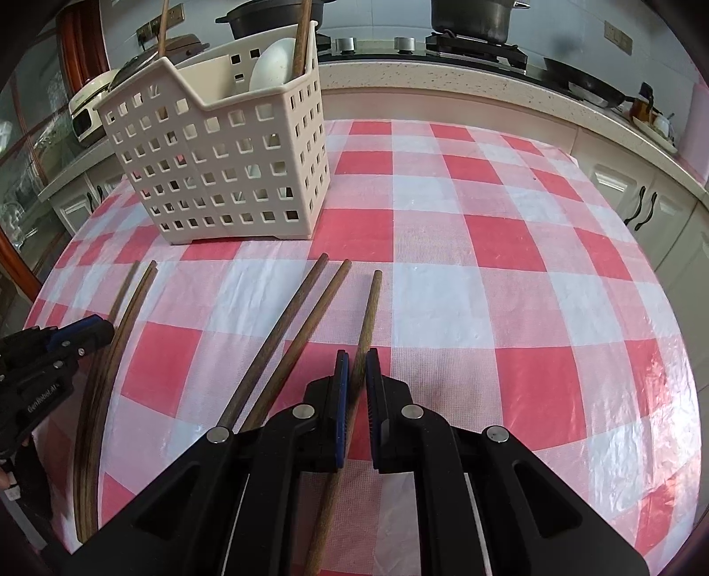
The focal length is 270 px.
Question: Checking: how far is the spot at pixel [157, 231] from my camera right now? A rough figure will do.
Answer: about 22 centimetres

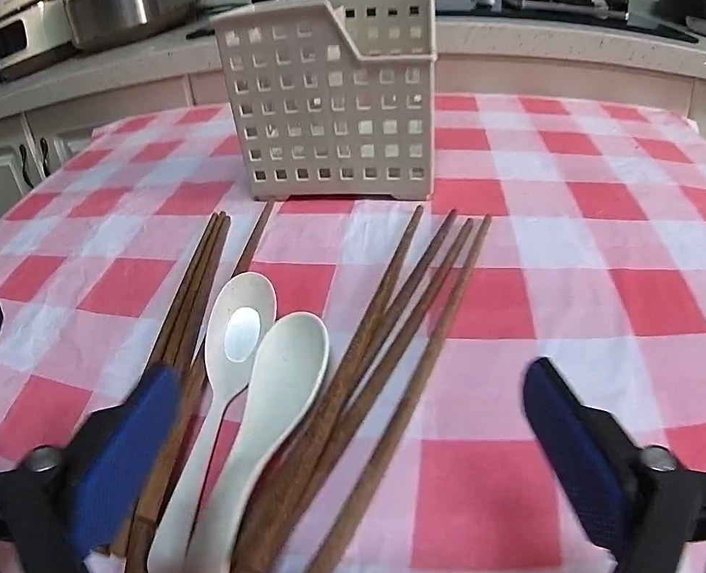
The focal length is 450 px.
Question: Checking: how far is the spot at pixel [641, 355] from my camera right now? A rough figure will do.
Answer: about 19 centimetres

